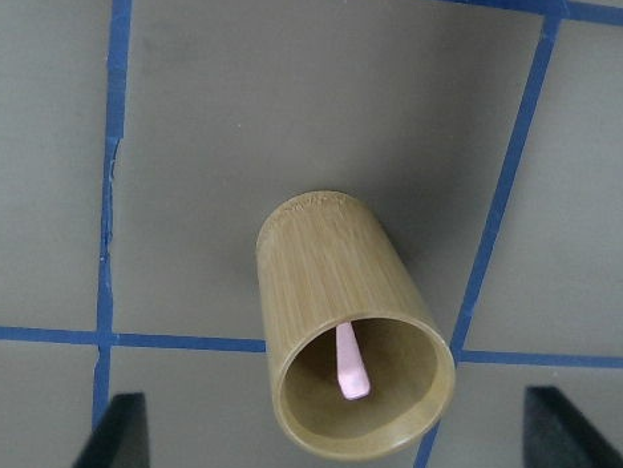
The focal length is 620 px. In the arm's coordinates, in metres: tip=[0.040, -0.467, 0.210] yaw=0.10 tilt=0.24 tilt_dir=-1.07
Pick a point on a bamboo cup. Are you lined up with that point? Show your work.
Bamboo cup: pixel (331, 270)
Going straight down, the gripper lands at: (269, 159)
Offset right in the image ≈ 0.021 m
Offset up in the image ≈ -0.029 m
Image right, in the arm's axes = (cos(yaw), sin(yaw)) = (cos(0.10), sin(0.10)) = (0.995, 0.100)
Image up, in the arm's axes = (-sin(yaw), cos(yaw)) = (-0.100, 0.995)
Move = offset right × image right + offset up × image up = 0.021 × (0.995, 0.100) + (-0.029) × (-0.100, 0.995) = (0.024, -0.027) m
Goal = tip + move = (0.040, -0.467) + (0.024, -0.027) = (0.064, -0.494) m
Length of the move = √(0.024² + (-0.027)²) = 0.036 m
Lined up (within 0.02 m)? 0.036 ≥ 0.02, so no
